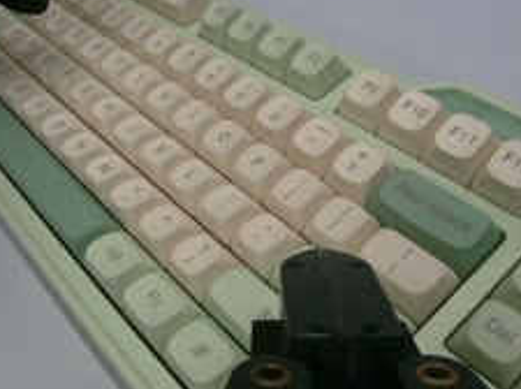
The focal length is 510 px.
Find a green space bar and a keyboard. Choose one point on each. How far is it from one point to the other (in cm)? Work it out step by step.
Green space bar: pixel (77, 218), depth ~ 17.1 cm
Keyboard: pixel (184, 147), depth ~ 18.7 cm
Offset in the image plane ~ 4.3 cm
Depth offset = 18.7 - 17.1 = 1.6 cm
Straight-line distance = sqrt(offset in the image plane**2 + depth offset**2) = sqrt(4.3**2 + 1.6**2) = 4.6 cm
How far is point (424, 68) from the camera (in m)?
0.236
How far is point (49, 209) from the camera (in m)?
0.177
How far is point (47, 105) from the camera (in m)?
0.209
